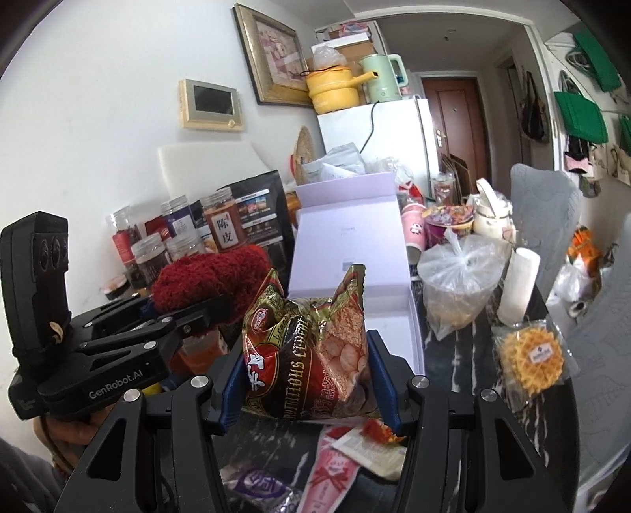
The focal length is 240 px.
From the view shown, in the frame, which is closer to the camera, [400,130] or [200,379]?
[200,379]

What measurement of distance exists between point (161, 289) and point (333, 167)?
583mm

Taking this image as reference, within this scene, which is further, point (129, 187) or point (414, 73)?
point (414, 73)

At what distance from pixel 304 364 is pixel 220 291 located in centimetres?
9.0

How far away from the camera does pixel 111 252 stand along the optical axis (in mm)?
359

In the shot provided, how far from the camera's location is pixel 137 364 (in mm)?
85

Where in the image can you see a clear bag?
[462,284]

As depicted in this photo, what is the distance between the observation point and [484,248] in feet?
1.027

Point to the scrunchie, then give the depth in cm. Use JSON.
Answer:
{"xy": [209, 280], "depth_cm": 14.6}

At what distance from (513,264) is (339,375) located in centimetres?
35.0

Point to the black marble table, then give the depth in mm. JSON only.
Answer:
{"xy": [465, 379], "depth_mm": 259}

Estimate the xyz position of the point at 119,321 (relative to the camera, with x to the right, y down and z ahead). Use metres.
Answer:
(-0.145, 0.040, 0.140)

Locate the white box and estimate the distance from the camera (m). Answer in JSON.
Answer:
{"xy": [398, 336], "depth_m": 0.365}

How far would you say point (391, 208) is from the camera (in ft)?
1.575

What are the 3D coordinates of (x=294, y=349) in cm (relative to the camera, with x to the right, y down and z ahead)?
(-0.6, 3.0, 8.9)

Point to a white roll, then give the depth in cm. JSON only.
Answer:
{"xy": [517, 284], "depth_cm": 27.1}

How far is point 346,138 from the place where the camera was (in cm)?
96.8

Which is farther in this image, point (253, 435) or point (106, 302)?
point (106, 302)

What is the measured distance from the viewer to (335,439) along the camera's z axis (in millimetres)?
234

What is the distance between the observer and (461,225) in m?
0.443

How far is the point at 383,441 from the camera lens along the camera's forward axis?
20.5cm

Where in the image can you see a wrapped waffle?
(529, 355)

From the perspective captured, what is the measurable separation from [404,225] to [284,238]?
0.295 m
